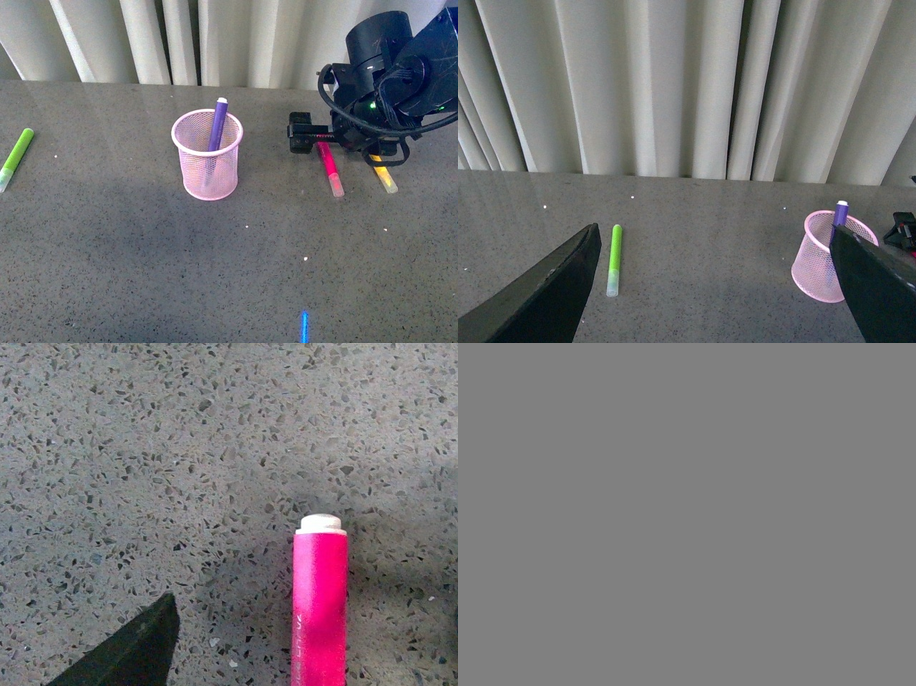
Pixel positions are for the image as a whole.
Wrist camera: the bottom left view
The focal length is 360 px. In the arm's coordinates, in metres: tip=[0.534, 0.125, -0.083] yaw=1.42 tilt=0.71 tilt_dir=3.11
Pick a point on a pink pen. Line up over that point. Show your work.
Pink pen: at (320, 620)
Where the gripper would land: (311, 606)
Error right in the picture ≈ 0.002 m
Error up in the picture ≈ -0.003 m
Picture right, in the arm's axes = (cos(yaw), sin(yaw)) = (cos(1.42), sin(1.42)) = (0.150, 0.989)
Picture up, in the arm's axes = (-sin(yaw), cos(yaw)) = (-0.989, 0.150)
Move = error right × picture right + error up × picture up = 0.002 × (0.150, 0.989) + (-0.003) × (-0.989, 0.150) = (0.003, 0.002) m
New position = tip + move = (0.534, 0.125) + (0.003, 0.002) = (0.537, 0.127) m
Length of the move = √(0.003² + 0.002²) = 0.004 m
Lined up to begin with (within 0.02 m)? 0.004 < 0.02, so yes
